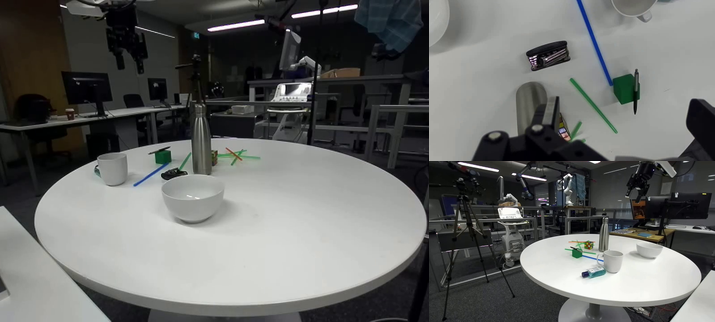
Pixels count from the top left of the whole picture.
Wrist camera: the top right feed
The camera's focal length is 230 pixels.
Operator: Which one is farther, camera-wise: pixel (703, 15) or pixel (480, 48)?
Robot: Pixel (703, 15)
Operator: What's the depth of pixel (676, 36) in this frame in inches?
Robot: 22.3 inches
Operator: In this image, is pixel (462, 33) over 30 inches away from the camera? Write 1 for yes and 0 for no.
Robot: 0
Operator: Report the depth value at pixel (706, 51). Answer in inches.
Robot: 24.1 inches
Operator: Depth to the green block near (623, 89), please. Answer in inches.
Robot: 22.1 inches
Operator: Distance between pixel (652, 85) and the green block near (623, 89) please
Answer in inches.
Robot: 4.7 inches
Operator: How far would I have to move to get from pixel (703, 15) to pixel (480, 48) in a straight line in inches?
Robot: 20.0 inches
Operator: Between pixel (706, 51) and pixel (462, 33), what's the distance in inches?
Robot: 22.9 inches
